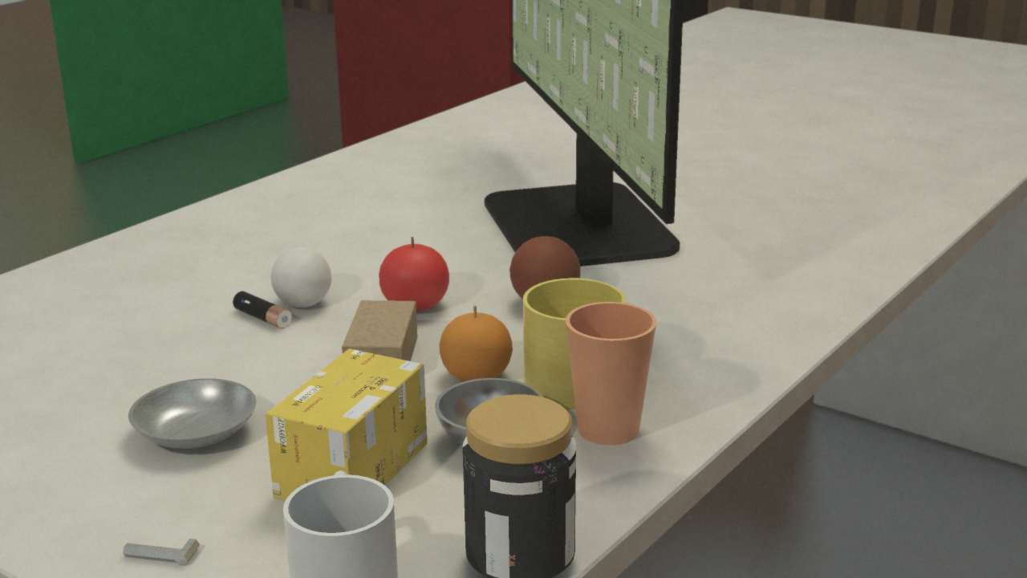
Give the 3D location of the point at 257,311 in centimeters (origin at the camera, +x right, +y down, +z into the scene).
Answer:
(-23.6, 2.0, 120.3)

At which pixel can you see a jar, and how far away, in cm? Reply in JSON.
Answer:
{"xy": [519, 487], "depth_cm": 80.4}

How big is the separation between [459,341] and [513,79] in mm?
1569

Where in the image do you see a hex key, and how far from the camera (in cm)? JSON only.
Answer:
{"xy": [162, 552], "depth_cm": 86.5}

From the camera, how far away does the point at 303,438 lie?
90.2 cm

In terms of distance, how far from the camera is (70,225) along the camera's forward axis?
316.2 cm

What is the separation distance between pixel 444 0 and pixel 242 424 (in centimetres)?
173.2

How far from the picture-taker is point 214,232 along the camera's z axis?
1420 mm

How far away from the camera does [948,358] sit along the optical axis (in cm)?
212.6

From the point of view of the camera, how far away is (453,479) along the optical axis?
958 millimetres

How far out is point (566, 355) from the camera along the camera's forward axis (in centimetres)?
103.3

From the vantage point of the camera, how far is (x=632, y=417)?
3.261 ft

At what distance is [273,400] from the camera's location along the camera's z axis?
1071 mm

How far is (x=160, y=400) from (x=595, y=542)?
0.381 m

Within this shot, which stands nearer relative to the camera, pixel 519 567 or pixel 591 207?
pixel 519 567

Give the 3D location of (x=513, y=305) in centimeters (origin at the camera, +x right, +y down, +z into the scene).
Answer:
(0.0, 1.6, 123.7)

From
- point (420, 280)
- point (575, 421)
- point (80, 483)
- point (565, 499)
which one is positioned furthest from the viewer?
point (420, 280)

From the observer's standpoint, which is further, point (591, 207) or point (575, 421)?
point (591, 207)

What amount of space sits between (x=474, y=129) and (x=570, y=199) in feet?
1.075
